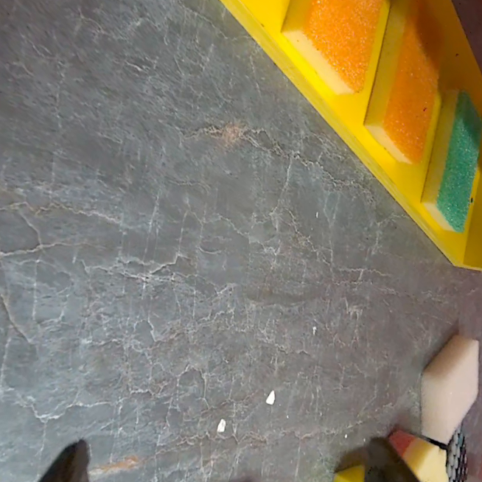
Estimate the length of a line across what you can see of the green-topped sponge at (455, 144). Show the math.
Physical size ≈ 12.5 cm
Endpoints: (440, 225), (466, 93)
Apparent size = √((466 - 440)² + (225 - 93)²) = 135 px
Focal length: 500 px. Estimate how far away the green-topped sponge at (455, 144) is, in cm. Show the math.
Distance = focal length × physical size / apparent size = 500 × 12.5 / 135 = 46.3 cm
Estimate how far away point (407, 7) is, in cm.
38.5
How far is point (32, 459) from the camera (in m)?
0.207
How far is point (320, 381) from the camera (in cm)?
37.7
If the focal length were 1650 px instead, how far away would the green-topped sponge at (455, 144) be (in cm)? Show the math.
Distance = focal length × physical size / apparent size = 1650 × 12.5 / 135 = 152.8 cm
